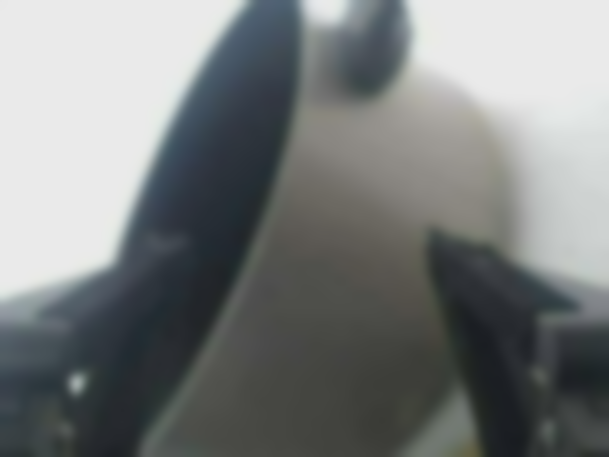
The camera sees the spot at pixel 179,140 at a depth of 397 mm.
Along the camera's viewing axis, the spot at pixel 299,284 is 187 mm out.
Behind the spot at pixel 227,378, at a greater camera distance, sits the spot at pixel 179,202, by 229 mm.
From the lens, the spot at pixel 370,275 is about 197 mm away.
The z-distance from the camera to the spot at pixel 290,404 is 197 mm.
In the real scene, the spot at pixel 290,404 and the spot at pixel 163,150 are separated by 246 mm, point to point.
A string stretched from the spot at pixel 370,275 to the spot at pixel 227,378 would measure 55 mm.
